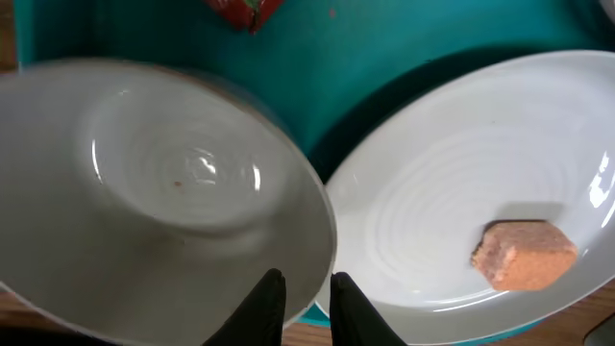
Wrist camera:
What's the distance from the claw tips to the teal tray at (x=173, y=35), in cm? -> 9.6
What's the distance from the claw tips to the orange cube, in cm? -> 12.5
What's the distance from the claw tips to the plate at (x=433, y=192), in cm? -> 9.3
